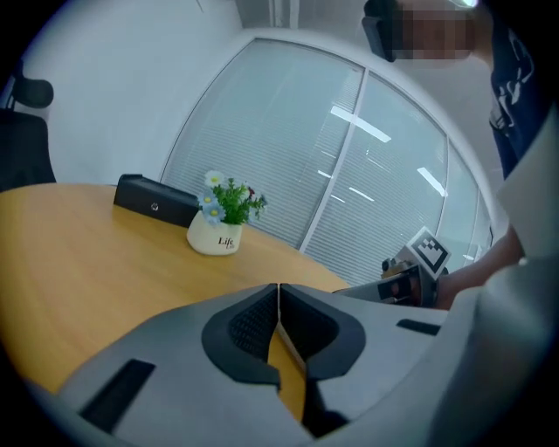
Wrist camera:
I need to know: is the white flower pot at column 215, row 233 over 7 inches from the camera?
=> Yes
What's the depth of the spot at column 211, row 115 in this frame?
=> 29.9 inches
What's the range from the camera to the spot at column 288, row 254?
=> 20.4 inches
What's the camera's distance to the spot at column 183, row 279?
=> 6.5 inches
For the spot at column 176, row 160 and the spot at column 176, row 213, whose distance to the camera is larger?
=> The spot at column 176, row 160
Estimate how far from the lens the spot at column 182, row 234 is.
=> 11.1 inches
